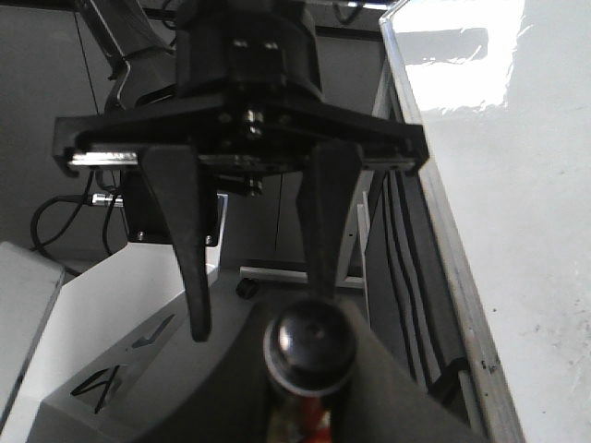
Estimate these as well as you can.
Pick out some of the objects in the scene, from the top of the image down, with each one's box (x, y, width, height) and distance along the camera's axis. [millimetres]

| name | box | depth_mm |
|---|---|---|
| whiteboard | [392, 0, 199, 443] | 463 |
| bottle with black cap | [263, 298, 93, 145] | 77 |

